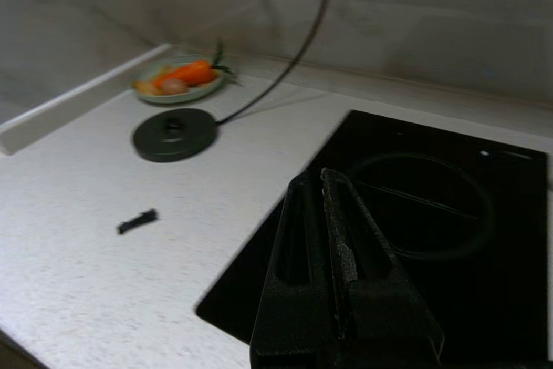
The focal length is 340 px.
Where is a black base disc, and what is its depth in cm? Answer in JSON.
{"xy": [177, 133], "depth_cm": 54.0}
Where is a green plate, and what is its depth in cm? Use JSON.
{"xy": [151, 99], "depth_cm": 63.6}
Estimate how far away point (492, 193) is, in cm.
43.7
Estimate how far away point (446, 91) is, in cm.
57.5
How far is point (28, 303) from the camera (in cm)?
35.5
